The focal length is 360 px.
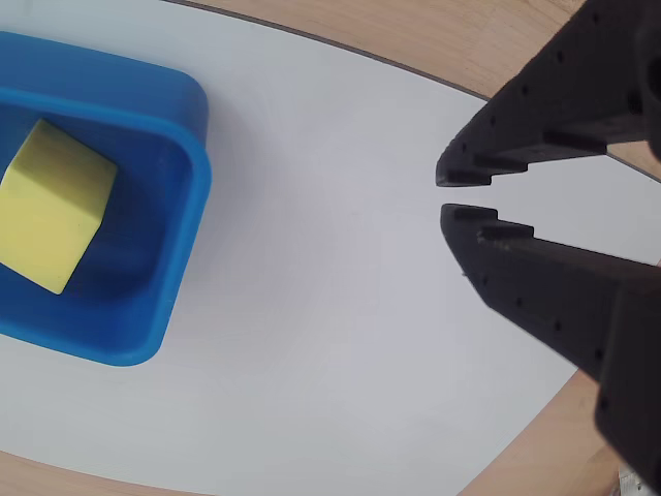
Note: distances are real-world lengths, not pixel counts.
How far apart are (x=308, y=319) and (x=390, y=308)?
73 millimetres

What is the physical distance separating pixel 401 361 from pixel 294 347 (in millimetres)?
103

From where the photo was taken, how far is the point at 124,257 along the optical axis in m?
0.271

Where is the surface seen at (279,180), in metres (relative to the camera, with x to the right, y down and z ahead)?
(-0.016, -0.065, 0.255)

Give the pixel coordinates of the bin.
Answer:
(191,155)

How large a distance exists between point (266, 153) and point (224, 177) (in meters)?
0.034

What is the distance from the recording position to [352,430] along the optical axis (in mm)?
385

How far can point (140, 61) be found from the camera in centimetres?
21.6

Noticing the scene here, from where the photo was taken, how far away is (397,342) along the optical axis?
0.330 m

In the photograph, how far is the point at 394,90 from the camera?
0.232 metres

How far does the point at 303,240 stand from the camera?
0.278 metres

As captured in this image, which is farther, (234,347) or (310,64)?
(234,347)

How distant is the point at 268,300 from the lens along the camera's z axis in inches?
11.88

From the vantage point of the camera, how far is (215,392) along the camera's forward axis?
34.9cm

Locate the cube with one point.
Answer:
[51, 206]

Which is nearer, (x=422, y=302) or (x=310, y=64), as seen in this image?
(x=310, y=64)

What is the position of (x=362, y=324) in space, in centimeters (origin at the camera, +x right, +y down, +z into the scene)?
(5.4, 4.8, 31.9)

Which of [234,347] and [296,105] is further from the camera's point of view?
[234,347]

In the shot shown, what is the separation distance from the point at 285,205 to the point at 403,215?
3.54 inches
